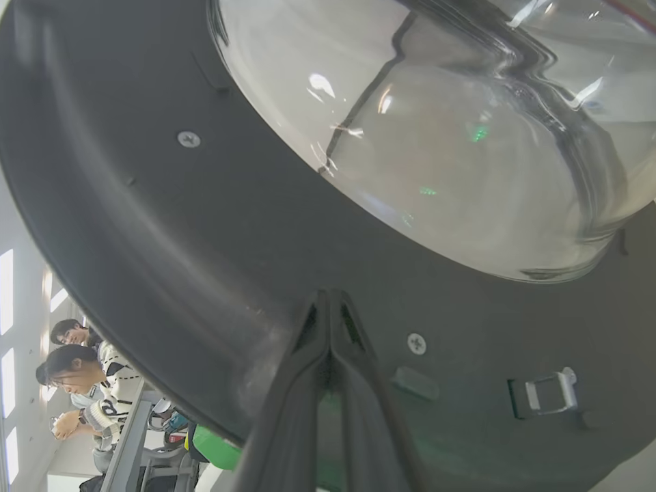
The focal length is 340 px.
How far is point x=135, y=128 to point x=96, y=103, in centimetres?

Straight line: 1.7 centimetres.

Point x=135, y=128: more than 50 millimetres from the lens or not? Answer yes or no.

yes

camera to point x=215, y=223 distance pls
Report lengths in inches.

4.6 inches, roughly.

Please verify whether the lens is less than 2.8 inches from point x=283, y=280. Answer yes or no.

no

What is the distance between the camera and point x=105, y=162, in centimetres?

Depth: 11.3 centimetres.

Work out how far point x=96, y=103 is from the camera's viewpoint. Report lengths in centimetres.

Roughly 11.9 centimetres from the viewpoint.

